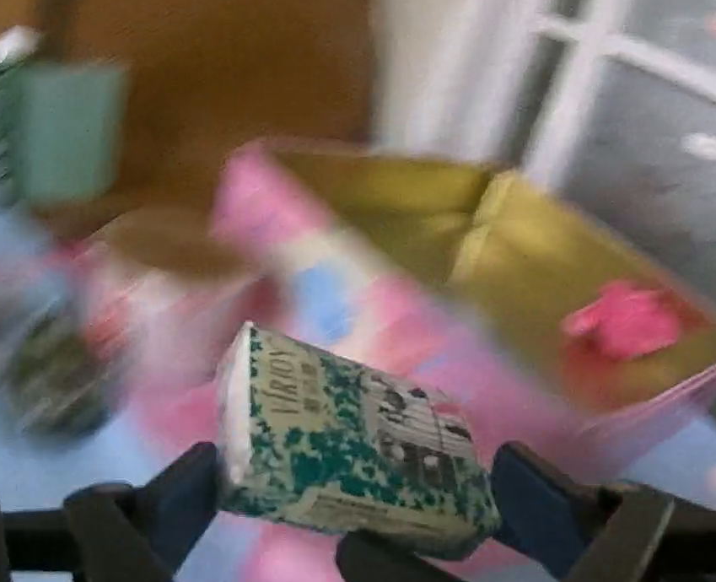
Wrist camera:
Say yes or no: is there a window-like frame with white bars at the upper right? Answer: Yes, there is.
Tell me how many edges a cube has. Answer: A cube has 12 edges.
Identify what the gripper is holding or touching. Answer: A small green-and-white printed pack.
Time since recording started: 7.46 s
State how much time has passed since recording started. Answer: 7.46 seconds have passed since recording started.
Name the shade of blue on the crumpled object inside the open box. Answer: It's bright pink, not blue.
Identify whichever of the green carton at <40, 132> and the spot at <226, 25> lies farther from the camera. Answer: the spot at <226, 25>
